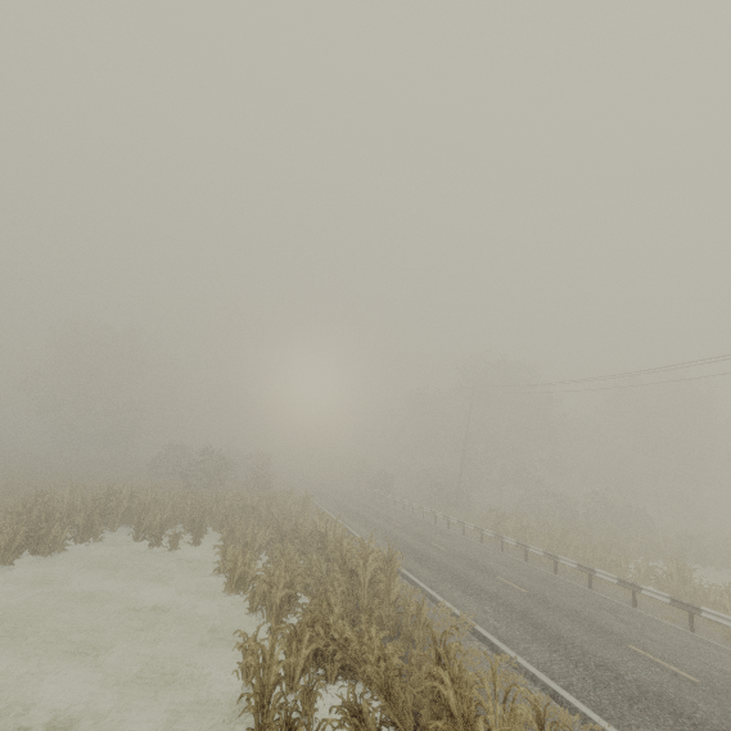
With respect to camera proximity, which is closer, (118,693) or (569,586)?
(118,693)

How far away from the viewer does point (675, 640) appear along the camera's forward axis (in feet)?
39.9

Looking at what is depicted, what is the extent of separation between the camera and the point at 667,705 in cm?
852

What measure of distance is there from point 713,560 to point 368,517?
2277cm

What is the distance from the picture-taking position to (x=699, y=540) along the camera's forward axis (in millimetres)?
28161

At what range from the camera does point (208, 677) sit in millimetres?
9537

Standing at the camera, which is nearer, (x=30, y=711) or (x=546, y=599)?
(x=30, y=711)

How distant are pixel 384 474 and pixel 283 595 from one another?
33.9m

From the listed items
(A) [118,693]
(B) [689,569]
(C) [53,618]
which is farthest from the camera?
(B) [689,569]

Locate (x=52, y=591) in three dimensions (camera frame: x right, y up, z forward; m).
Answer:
(-10.11, -7.31, 13.18)

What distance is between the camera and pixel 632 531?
27642 mm

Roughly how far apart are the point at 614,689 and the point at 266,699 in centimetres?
740

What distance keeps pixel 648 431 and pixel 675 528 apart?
986 cm

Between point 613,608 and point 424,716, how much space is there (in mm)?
10583

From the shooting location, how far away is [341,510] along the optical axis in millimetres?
30628

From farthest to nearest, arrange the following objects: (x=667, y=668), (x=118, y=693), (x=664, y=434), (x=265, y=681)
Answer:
(x=664, y=434) > (x=667, y=668) > (x=118, y=693) > (x=265, y=681)

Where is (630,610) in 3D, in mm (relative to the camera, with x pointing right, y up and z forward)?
(9218, -8583, 14591)

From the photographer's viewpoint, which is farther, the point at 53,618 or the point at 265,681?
the point at 53,618
